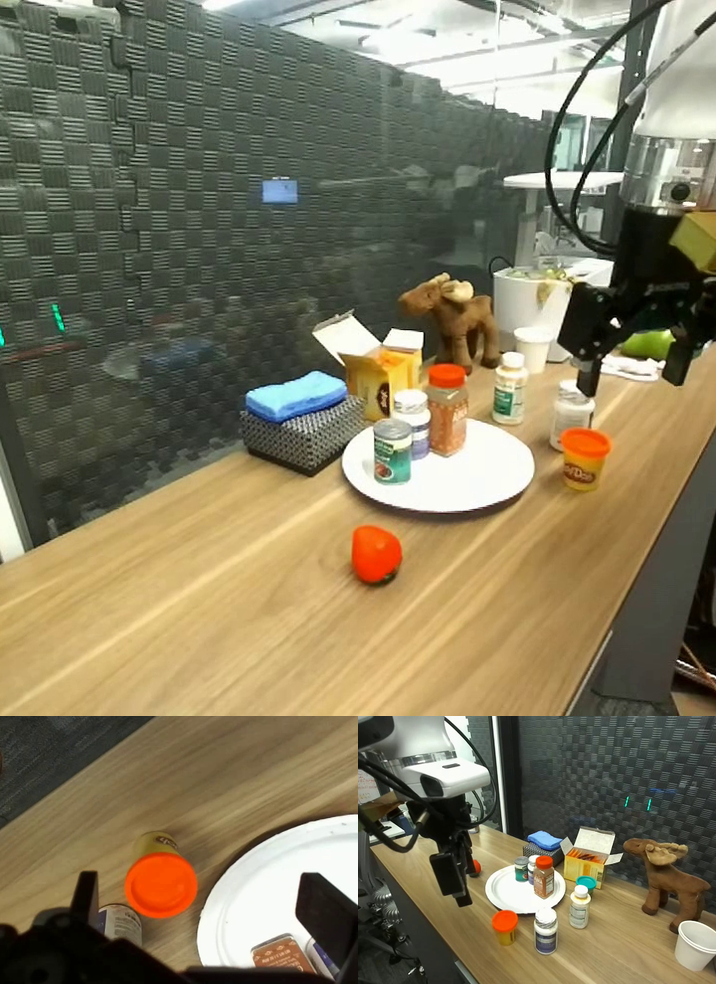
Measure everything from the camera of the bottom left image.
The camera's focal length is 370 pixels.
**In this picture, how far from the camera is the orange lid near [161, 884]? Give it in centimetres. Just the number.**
26.3

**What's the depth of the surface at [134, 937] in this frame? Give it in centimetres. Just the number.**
30.2

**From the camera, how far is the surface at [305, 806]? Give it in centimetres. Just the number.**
30.7

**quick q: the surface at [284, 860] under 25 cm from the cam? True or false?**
False.

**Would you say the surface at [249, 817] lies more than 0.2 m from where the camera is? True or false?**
True.

